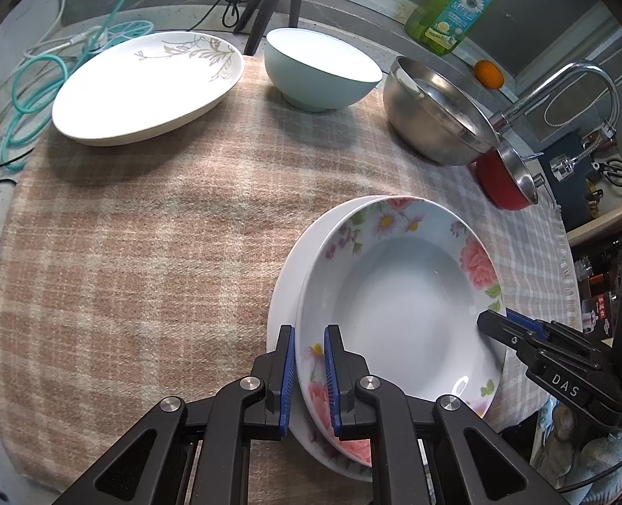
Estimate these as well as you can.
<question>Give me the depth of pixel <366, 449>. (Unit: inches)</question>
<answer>It's about 4.4 inches away.</answer>
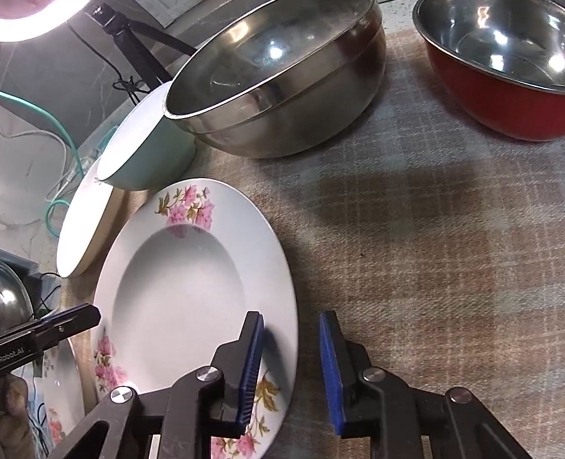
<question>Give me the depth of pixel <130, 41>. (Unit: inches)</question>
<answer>It's about 10.7 inches away.</answer>
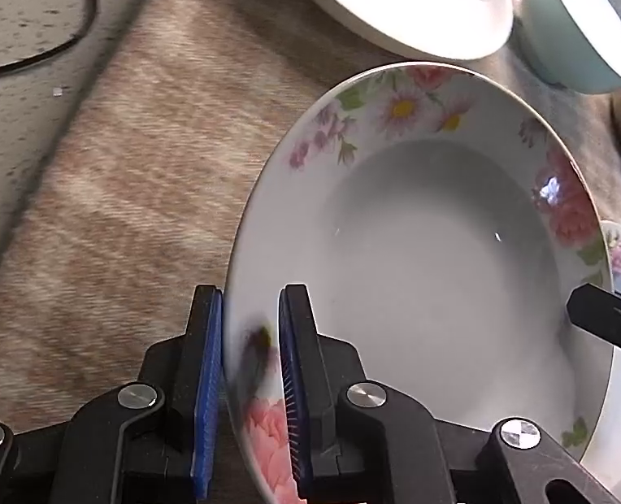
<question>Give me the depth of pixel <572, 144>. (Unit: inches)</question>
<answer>It's about 12.6 inches away.</answer>
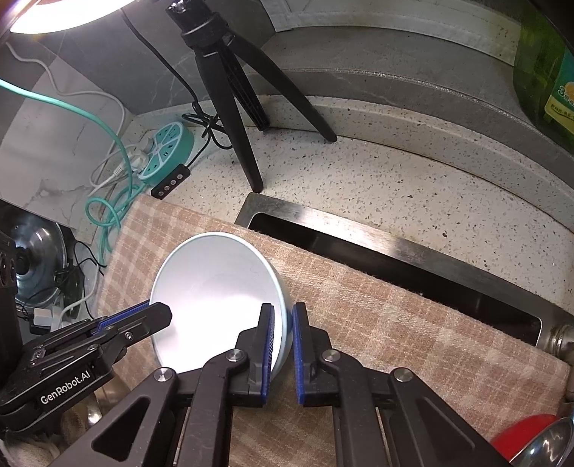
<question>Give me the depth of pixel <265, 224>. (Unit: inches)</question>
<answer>It's about 9.5 inches away.</answer>
